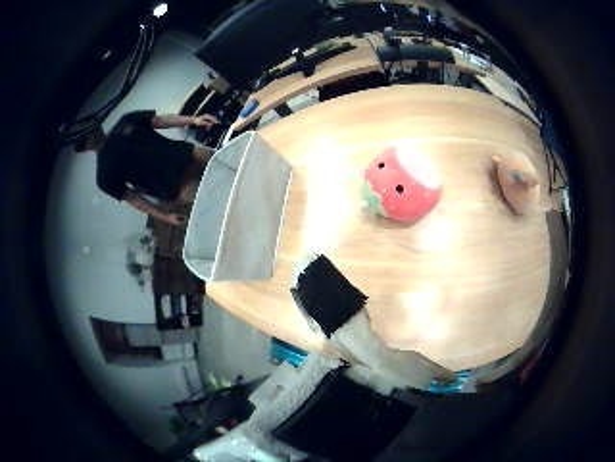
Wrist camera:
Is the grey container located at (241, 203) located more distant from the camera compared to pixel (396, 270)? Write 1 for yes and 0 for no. 1
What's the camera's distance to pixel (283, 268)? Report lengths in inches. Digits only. 13.6
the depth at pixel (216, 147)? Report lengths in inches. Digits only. 77.7
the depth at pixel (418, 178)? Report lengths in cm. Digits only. 16.3
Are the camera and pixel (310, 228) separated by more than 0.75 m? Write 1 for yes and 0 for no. 0
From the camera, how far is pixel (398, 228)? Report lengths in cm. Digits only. 23.9
